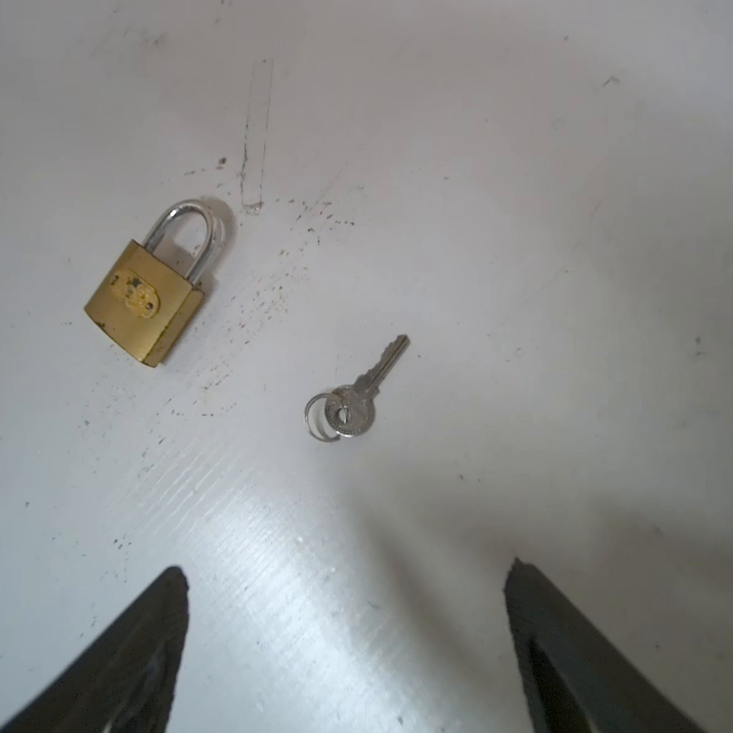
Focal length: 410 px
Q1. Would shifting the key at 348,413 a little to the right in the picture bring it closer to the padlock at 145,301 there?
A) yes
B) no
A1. B

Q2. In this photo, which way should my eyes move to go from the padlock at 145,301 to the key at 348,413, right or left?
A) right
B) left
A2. A

